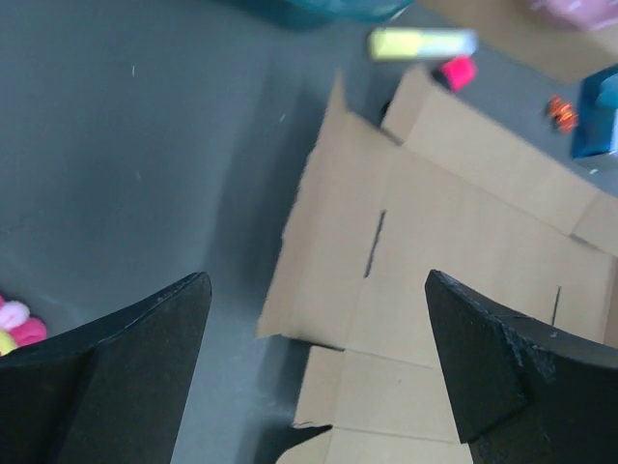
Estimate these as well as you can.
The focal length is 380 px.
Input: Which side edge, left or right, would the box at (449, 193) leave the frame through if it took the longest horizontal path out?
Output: left
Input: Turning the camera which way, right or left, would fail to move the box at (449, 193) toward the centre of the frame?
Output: left
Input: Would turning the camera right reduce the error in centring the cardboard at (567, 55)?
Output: yes
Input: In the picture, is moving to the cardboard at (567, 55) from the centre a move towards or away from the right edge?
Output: towards
